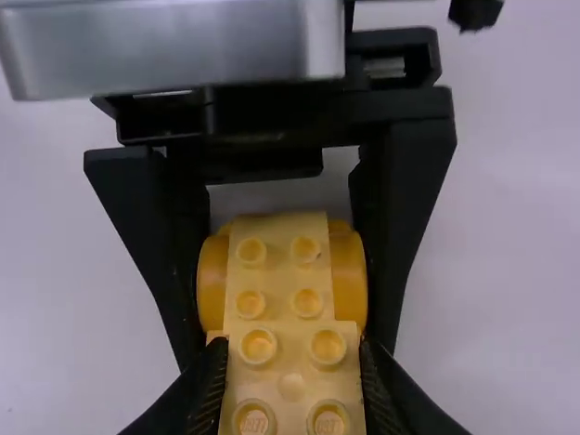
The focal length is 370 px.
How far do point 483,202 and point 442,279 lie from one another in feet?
0.148

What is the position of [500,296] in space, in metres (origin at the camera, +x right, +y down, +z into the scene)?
(0.083, 0.031, 0.141)

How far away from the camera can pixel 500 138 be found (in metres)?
0.183

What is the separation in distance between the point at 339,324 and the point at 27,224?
15.7 cm

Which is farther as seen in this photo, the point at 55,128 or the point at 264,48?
the point at 55,128

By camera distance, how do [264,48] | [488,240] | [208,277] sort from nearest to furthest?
[264,48] → [208,277] → [488,240]

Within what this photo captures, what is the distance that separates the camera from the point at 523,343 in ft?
0.433

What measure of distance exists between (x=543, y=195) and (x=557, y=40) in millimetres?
123

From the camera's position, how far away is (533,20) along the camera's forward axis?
233 mm

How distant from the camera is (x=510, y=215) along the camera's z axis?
16.0 cm

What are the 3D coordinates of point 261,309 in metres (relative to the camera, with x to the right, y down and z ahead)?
(-0.008, 0.025, 0.098)

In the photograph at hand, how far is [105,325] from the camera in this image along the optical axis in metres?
0.142

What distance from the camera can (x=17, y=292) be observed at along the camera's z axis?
151 mm

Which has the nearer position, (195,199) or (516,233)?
(195,199)

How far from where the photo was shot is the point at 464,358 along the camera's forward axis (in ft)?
0.428

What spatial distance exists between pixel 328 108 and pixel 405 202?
3.3 cm

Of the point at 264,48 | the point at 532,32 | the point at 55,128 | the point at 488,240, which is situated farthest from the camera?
the point at 532,32

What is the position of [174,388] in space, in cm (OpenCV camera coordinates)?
(-2.1, 3.1, 6.6)

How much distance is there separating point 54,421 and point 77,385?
0.013m

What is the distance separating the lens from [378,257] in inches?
4.26

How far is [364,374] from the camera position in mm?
81

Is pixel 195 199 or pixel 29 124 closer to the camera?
pixel 195 199

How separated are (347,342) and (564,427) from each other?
89 mm
